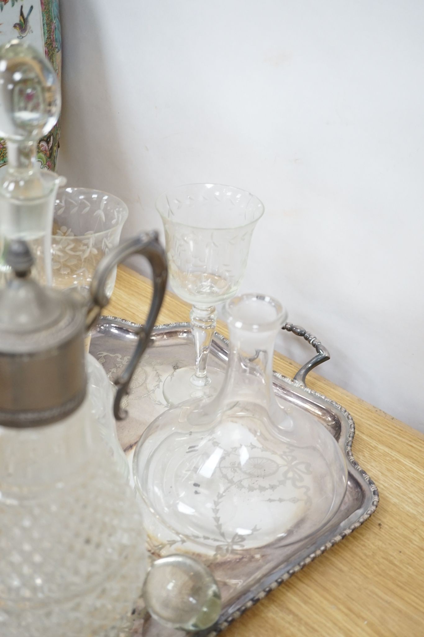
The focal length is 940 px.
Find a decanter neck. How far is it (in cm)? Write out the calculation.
Pixel: (252, 351)
Opposite edges: (249, 401), (255, 294)
Apparent size = sqrt((255 - 249)^2 + (401 - 294)^2) = 107 px
Real size: about 7.1 cm
Distance = focal length * real size / apparent size = 940 * 7.1 / 107 = 62.4 cm
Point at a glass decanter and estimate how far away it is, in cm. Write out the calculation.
Pixel: (239, 455)
Opposite edges: (213, 554), (278, 304)
Apparent size = sqrt((278 - 213)^2 + (554 - 304)^2) = 258 px
Real size: about 17.9 cm
Distance = focal length * real size / apparent size = 940 * 17.9 / 258 = 65.2 cm
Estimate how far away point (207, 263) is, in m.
0.745
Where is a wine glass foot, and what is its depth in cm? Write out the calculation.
Pixel: (187, 388)
Opposite edges: (163, 390), (223, 379)
Apparent size = sqrt((223 - 163)^2 + (390 - 379)^2) = 61 px
Real size: about 5.2 cm
Distance = focal length * real size / apparent size = 940 * 5.2 / 61 = 80.1 cm
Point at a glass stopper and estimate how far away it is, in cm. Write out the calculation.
Pixel: (182, 593)
Opposite edges: (151, 566), (214, 622)
Apparent size = sqrt((214 - 151)^2 + (622 - 566)^2) = 84 px
Real size: about 5.3 cm
Distance = focal length * real size / apparent size = 940 * 5.3 / 84 = 59.3 cm
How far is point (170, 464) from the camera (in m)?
0.661
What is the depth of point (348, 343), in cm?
89.8
